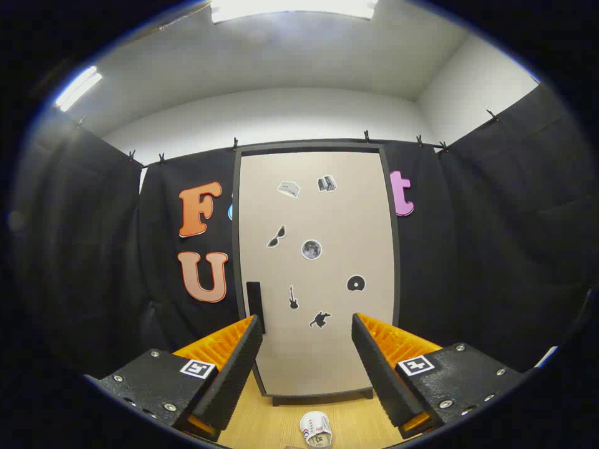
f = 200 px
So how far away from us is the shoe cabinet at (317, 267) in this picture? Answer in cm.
roughly 42.9 centimeters
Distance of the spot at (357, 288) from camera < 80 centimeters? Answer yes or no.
yes
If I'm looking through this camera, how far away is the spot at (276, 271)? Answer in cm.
roughly 42.9 centimeters
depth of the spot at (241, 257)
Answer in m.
roughly 0.439 meters
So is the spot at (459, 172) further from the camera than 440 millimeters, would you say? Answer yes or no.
yes
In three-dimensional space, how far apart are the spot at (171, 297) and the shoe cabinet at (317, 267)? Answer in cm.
roughly 91.2 centimeters
